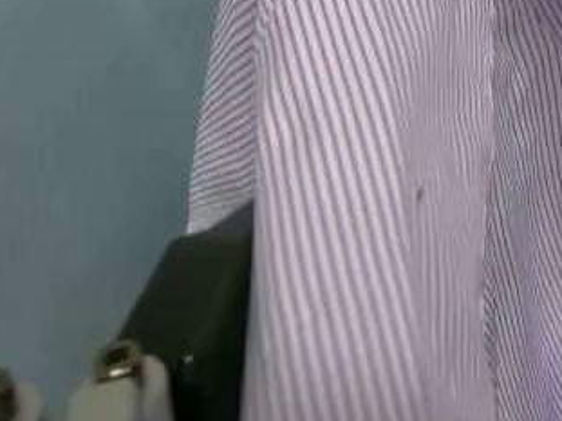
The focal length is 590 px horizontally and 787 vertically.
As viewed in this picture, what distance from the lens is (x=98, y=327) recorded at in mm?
562

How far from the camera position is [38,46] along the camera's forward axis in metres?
0.535

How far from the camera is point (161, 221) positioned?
0.642 metres

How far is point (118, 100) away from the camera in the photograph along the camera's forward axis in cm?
59.9

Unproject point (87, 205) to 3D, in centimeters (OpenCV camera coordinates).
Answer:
(-16.8, -0.3, 56.1)

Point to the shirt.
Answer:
(450,163)

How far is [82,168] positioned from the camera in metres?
0.560

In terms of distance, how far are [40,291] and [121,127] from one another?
0.147 metres

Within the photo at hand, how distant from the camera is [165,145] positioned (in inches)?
25.63

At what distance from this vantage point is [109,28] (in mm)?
595

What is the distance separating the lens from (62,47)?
554mm

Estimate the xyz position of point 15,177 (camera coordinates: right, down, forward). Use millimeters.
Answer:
(-204, -19, 504)
